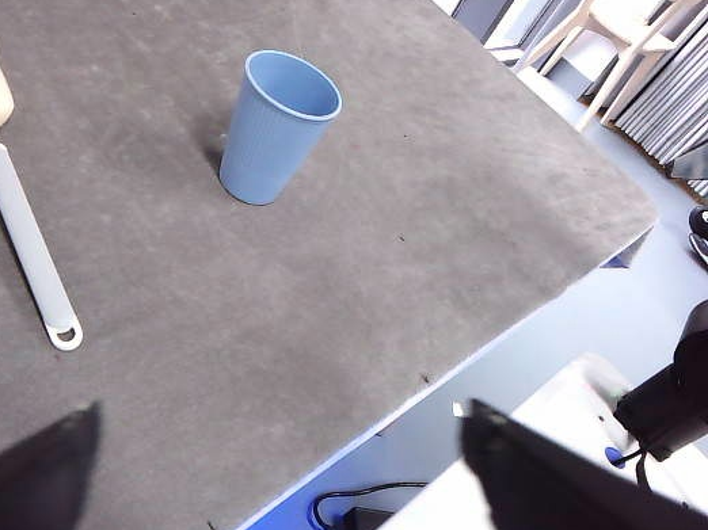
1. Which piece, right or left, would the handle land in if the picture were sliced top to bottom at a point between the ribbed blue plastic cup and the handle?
left
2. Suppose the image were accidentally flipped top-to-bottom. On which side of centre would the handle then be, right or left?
left
